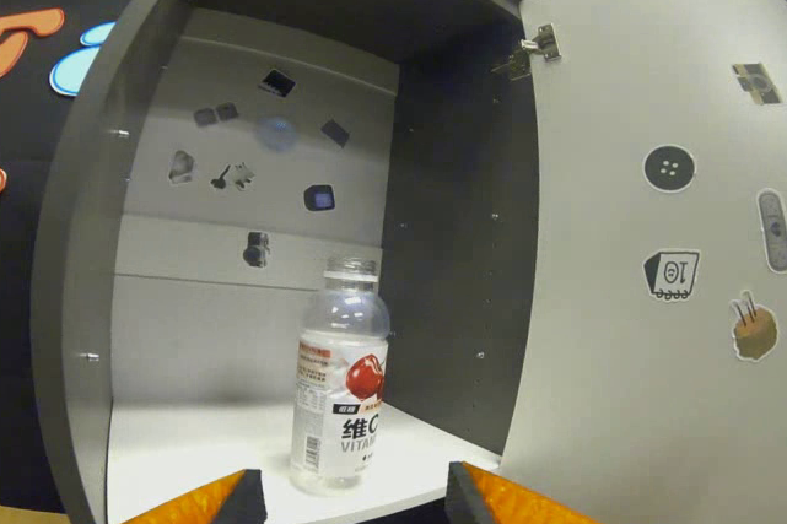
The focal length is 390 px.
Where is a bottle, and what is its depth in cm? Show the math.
Location: (340, 371)
Opposite edges: (298, 373), (384, 380)
Apparent span = sqrt((384 - 298)^2 + (380 - 373)^2) = 86 px
True span: about 5.6 cm
Depth = focal length * true span / apparent span = 390 * 5.6 / 86 = 25.4 cm
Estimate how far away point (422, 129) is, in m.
0.479
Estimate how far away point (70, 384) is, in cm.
13.7
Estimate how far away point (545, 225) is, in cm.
30.6
